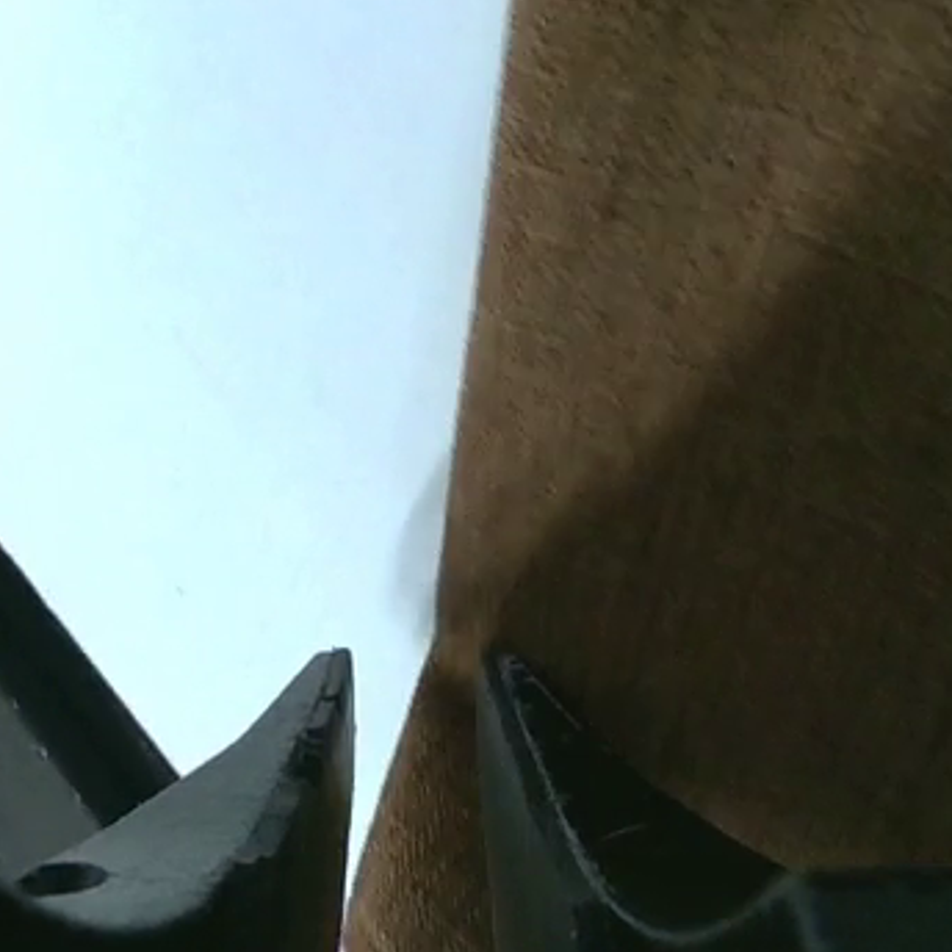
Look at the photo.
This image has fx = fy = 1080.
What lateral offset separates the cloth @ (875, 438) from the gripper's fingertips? Right: 4.6 cm.
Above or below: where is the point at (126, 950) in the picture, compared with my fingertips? Below.
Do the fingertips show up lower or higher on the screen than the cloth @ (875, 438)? Lower.
